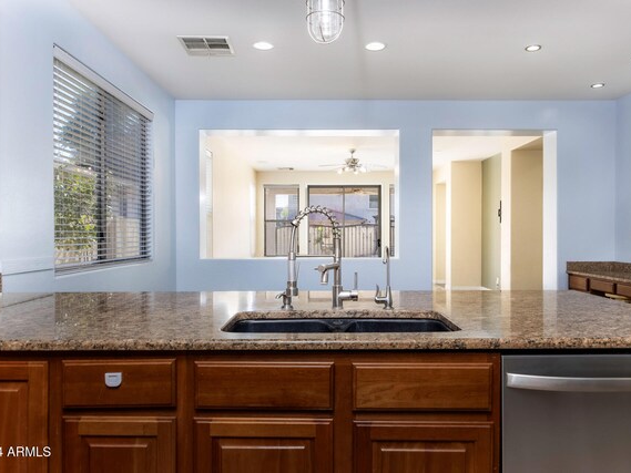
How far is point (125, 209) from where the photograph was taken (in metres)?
3.63

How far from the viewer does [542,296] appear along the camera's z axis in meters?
2.03

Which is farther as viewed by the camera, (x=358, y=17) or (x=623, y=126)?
(x=623, y=126)

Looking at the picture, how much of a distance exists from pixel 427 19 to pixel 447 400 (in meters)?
2.38

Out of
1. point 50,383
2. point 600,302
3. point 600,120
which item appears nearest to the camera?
point 50,383

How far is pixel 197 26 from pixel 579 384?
2.84 meters

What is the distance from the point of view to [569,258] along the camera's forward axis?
179 inches

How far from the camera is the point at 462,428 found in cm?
123

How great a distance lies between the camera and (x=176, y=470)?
1244 mm

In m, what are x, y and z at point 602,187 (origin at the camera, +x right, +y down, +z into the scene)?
(2.85, -0.48, 4.51)

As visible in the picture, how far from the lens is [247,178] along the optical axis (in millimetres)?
8848

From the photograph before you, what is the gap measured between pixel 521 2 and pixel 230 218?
535 centimetres

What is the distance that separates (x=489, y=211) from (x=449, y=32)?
600 centimetres

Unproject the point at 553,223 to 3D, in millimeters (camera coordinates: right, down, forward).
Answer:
(2397, -134, 4581)

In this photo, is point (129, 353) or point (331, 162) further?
point (331, 162)

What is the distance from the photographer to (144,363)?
4.08 feet

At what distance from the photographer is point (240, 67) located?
143 inches

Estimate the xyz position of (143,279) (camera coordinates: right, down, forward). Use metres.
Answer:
(-1.42, 0.36, 3.87)

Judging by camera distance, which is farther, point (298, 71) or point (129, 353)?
point (298, 71)

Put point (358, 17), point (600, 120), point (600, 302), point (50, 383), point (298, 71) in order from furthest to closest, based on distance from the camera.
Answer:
point (600, 120)
point (298, 71)
point (358, 17)
point (600, 302)
point (50, 383)

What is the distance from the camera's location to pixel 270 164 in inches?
353

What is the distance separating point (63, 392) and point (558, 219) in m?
4.55

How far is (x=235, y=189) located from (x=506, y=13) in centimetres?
547
